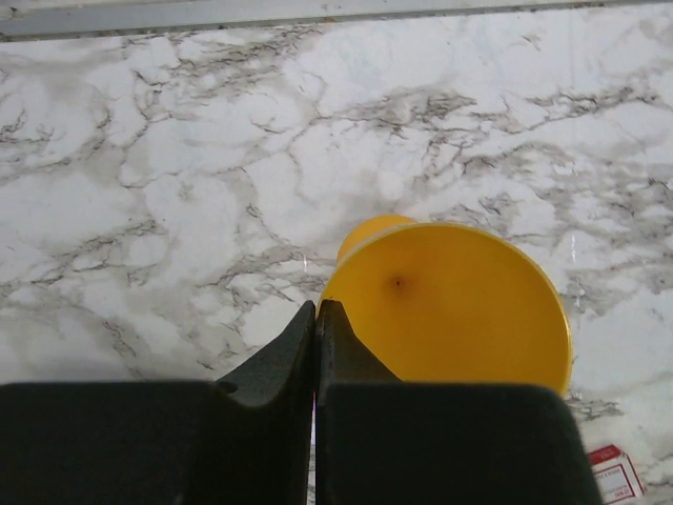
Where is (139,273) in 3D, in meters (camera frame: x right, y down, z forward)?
(-0.174, 0.013, 0.354)

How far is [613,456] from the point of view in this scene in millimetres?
318

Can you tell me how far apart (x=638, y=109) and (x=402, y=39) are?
19.7 centimetres

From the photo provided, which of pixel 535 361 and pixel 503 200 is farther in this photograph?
pixel 503 200

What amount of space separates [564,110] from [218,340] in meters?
0.341

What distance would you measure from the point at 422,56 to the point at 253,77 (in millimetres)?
141

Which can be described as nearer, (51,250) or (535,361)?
(535,361)

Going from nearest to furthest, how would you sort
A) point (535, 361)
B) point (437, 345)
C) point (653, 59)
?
1. point (535, 361)
2. point (437, 345)
3. point (653, 59)

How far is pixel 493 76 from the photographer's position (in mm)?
331

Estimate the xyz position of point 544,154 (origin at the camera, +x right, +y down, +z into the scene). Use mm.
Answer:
(164, -83, 329)

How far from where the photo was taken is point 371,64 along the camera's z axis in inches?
13.30

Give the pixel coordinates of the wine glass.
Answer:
[452,305]

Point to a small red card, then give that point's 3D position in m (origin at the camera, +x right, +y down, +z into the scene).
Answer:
(620, 477), at (0.216, 0.168, 0.314)

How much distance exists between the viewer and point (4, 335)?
364mm

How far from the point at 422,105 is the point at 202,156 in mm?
188

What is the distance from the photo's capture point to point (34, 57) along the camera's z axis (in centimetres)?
35.9

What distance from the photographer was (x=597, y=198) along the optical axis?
327 mm

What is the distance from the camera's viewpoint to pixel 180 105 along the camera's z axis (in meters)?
0.350

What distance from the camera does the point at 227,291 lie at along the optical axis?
0.349m
